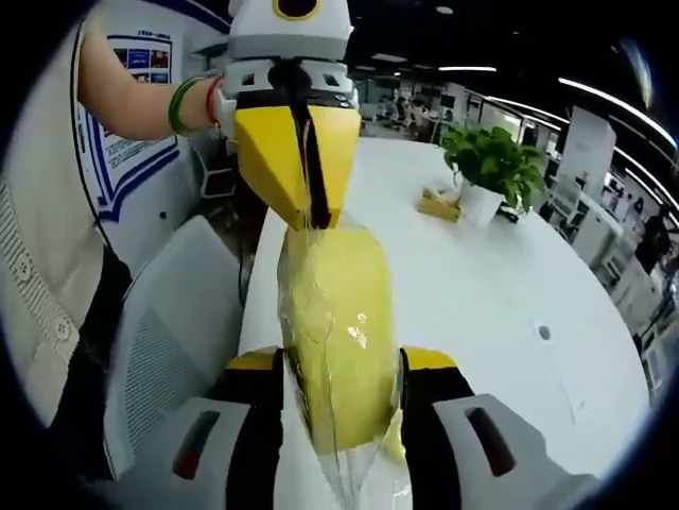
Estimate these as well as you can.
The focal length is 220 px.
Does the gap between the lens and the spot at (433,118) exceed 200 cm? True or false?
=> True
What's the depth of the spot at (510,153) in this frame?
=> 44.6 cm.
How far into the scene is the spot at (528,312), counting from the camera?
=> It's roughly 35.9 cm from the lens.
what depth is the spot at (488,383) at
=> Estimated at 25.8 cm.
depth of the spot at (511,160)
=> Around 45.4 cm.
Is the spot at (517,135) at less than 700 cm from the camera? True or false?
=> True
